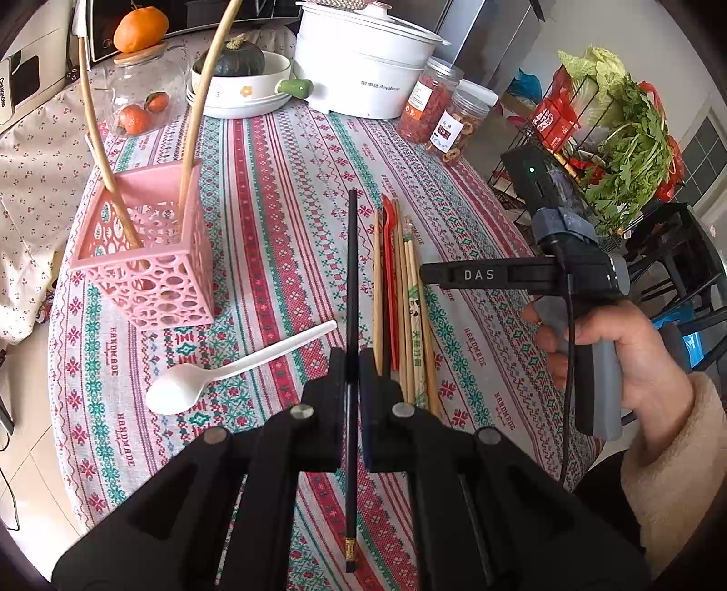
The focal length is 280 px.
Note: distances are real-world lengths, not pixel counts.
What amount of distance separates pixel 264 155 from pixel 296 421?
0.315 meters

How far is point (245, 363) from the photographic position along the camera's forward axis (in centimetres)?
18.7

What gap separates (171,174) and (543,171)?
0.238 meters

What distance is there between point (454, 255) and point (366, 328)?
142 mm

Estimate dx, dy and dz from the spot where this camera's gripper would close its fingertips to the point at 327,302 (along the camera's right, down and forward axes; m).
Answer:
(-0.019, -0.021, 0.100)

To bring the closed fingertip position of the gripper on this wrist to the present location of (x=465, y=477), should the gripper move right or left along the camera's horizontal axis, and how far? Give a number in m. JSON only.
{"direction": "right", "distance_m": 0.033}

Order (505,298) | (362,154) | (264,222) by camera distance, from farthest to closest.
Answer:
(362,154)
(505,298)
(264,222)

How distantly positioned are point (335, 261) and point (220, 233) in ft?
0.362

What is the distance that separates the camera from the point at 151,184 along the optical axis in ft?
0.460

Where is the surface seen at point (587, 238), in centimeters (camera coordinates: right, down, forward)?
(15.2, -3.1, 13.0)

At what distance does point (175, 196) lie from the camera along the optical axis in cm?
15.6

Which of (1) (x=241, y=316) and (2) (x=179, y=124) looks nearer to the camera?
(1) (x=241, y=316)

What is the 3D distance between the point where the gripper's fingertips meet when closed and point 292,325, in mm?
95

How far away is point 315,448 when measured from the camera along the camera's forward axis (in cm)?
6.8

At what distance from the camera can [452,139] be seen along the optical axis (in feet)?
1.153

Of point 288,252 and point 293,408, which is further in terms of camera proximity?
point 288,252

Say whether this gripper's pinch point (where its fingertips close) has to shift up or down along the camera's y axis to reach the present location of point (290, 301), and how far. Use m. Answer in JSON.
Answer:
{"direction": "up", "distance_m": 0.022}

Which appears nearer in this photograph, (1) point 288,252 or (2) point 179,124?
(1) point 288,252

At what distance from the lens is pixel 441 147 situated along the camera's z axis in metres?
0.371

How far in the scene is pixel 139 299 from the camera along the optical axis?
142 mm

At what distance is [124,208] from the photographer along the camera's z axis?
0.131m

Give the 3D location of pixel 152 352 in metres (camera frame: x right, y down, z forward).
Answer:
(-0.152, 0.051, 0.170)

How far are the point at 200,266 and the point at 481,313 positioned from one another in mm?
258

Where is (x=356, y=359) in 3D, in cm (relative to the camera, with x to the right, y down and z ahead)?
(0.2, 3.2, 11.8)

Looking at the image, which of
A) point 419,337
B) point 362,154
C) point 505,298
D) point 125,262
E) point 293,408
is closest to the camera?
point 293,408

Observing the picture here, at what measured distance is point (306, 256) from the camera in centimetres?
24.7

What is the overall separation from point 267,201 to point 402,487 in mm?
286
